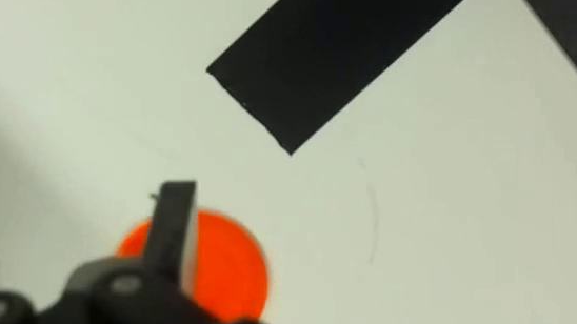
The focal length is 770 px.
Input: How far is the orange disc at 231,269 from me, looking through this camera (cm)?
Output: 33.0
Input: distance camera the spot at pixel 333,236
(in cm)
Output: 33.0
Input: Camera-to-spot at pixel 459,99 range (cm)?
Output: 31.3
